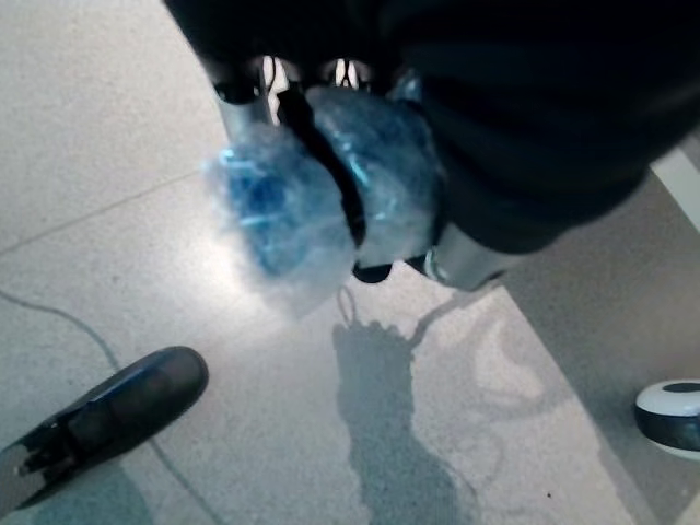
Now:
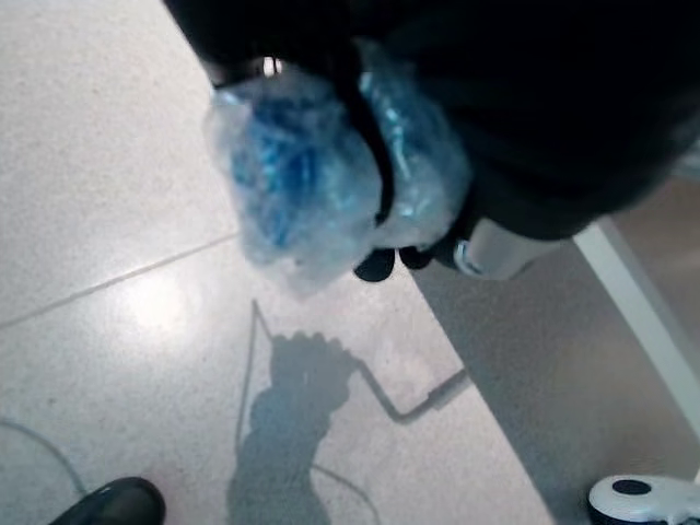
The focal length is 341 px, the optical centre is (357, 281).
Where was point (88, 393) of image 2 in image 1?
[142, 274]
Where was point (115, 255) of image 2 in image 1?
[157, 165]
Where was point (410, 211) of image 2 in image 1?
moved
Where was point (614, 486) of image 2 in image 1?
[665, 388]
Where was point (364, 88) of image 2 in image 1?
moved
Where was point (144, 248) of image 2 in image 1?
[181, 159]
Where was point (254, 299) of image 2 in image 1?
hidden
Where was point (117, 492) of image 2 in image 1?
[166, 349]
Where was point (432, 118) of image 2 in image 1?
on the gripper
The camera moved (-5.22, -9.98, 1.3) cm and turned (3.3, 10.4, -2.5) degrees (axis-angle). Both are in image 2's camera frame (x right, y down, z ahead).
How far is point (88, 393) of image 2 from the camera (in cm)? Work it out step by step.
Match in image 1: (142, 274)
Lens distortion: small
Without the rotation = (142, 274) rotated by (-3.3, -10.4, 2.5) degrees = (43, 282)
Shift in y = 282 - 393 = -111 px
Pixels from centre = 282 - 281 = 1 px
Depth = (focal length × move down - pixels from centre × move ahead) / shift = (341 × (-9.98) - 1 × 1.3) / (-111) = (-3403.18 - 1.3) / (-111) = -3404.48 / (-111) = 30.7 cm
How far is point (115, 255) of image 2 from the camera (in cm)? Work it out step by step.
Match in image 1: (157, 165)
Lens distortion: small
Without the rotation = (157, 165) rotated by (-3.3, -10.4, 2.5) degrees = (74, 162)
Shift in y = 162 - 255 = -93 px
Pixels from centre = 162 - 281 = -119 px
Depth = (focal length × move down - pixels from centre × move ahead) / shift = (341 × (-9.98) - (-119) × 1.3) / (-93) = (-3403.18 - (-154.7)) / (-93) = -3248.48 / (-93) = 34.9 cm
